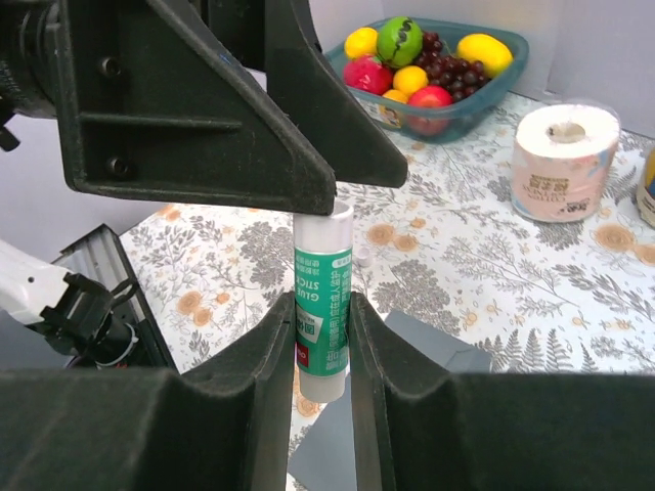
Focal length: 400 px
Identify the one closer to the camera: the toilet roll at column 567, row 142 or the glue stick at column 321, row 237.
The glue stick.
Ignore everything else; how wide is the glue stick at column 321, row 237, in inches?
0.7 inches.
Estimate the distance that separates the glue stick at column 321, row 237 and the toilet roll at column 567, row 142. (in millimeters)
443 millimeters.
